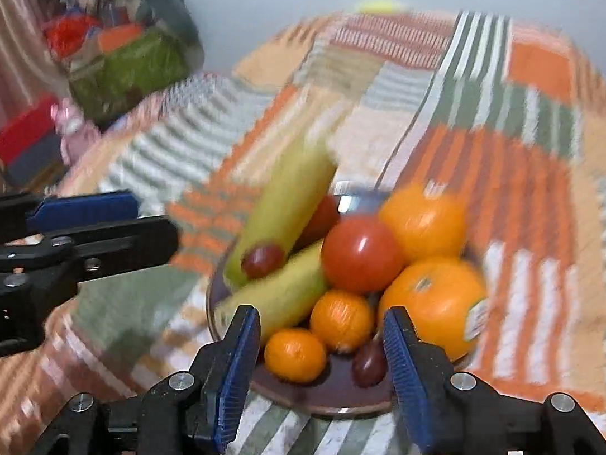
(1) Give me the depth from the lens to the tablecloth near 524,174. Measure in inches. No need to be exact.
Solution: Close to 11 inches.
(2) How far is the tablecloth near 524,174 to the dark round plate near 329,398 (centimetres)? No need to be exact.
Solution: Roughly 27 centimetres.
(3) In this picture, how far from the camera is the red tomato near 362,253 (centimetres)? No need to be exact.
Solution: Looks like 19 centimetres.
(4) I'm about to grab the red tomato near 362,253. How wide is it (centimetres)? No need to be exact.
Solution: 4 centimetres wide.
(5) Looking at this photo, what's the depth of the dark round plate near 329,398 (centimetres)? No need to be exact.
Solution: I'd say 17 centimetres.
